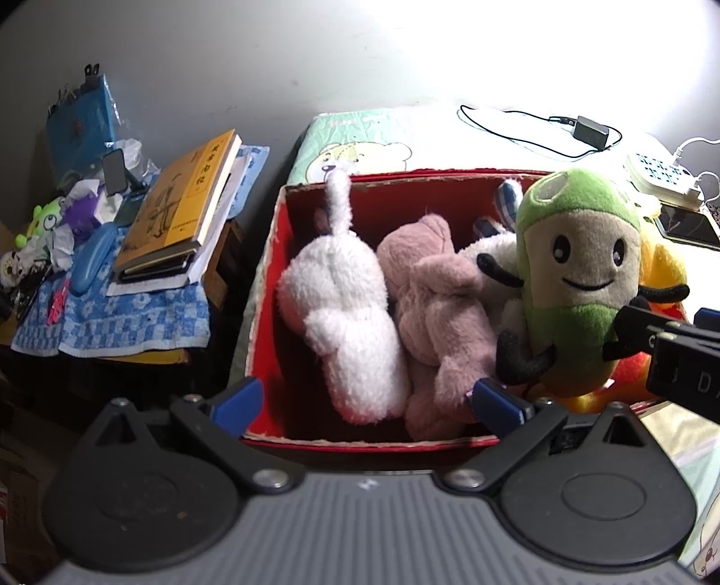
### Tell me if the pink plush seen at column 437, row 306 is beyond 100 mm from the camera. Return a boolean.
True

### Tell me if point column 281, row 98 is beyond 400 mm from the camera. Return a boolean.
True

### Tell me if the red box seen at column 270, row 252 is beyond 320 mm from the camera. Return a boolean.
False

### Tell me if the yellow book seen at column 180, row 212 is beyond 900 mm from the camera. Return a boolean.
False

